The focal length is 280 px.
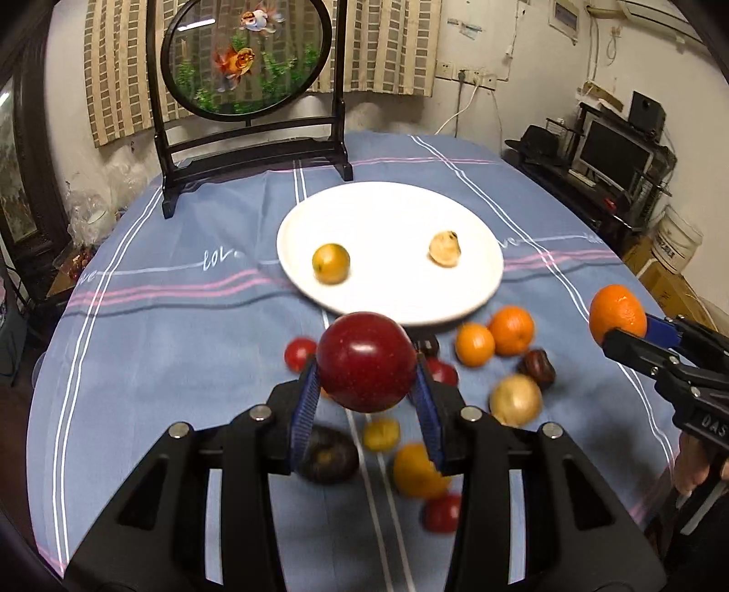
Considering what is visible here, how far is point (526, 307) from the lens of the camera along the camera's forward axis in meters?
0.28

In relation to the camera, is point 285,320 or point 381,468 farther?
point 285,320

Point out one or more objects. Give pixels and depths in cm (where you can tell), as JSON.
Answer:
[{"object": "dark red apple", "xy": [367, 362], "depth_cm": 9.4}, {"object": "yellow-green citrus", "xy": [331, 263], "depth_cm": 26.5}, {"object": "blue striped tablecloth", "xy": [160, 318], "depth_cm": 23.8}, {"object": "pale brown fruit", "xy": [444, 248], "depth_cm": 29.6}, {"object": "white plate", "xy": [392, 300], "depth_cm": 27.6}, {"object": "framed round goldfish screen", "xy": [248, 59]}]

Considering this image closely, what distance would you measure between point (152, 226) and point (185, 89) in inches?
9.74

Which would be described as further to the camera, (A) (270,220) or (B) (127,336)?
(A) (270,220)

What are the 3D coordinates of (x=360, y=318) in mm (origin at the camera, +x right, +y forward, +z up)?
(-1, 106, -11)

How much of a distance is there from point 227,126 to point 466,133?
1084 mm

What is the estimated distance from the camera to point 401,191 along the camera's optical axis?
0.39 m

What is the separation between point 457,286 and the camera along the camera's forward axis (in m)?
0.29

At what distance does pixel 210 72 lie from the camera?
0.31 meters

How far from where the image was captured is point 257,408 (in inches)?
2.93

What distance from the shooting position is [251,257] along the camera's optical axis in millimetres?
311

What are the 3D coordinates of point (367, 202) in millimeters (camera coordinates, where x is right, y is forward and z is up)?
(5, 387, 123)

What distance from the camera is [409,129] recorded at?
1099 mm

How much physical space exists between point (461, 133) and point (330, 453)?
54.40 inches

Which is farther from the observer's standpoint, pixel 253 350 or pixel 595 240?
pixel 595 240

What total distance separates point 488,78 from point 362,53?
636mm

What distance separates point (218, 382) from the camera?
205 millimetres
